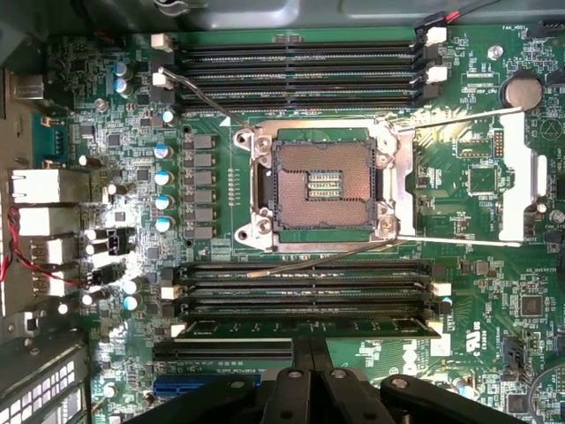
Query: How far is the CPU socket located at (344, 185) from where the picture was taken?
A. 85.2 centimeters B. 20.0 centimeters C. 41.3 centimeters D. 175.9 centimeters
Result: B.
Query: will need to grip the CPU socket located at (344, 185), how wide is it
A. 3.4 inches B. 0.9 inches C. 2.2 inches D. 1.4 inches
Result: A.
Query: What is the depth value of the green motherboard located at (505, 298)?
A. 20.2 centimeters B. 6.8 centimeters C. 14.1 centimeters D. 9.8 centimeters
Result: A.
